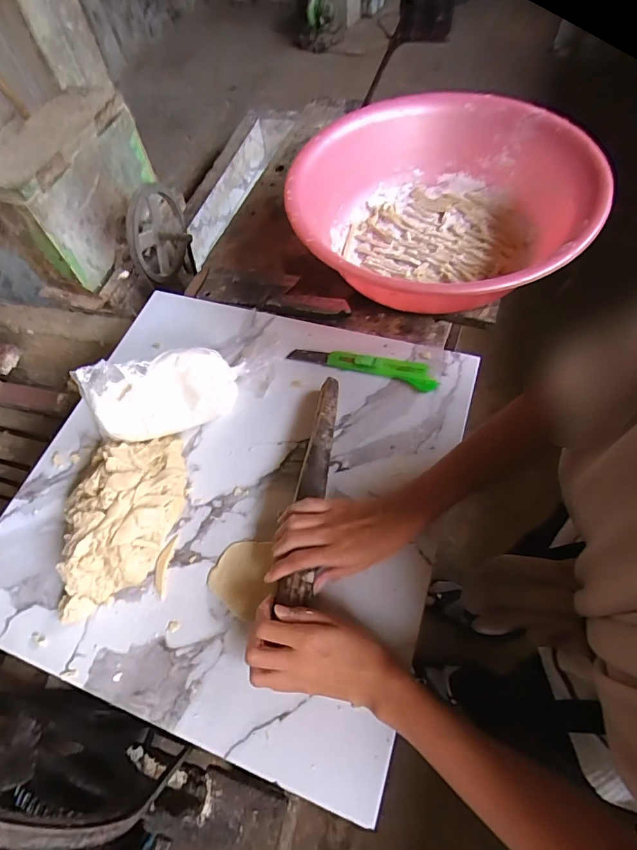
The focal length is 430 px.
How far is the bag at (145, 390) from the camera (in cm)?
51.5
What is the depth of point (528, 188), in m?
0.56
